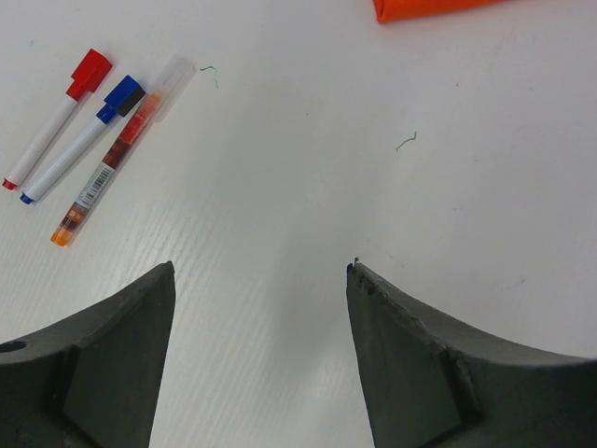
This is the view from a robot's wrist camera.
depth reading for pixel (54, 102) (m) = 0.253
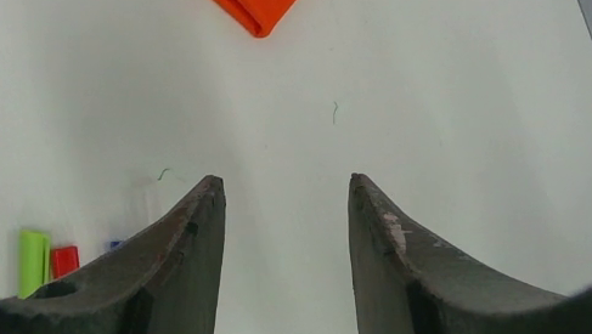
depth reading for pixel (71, 142) (m) = 0.294
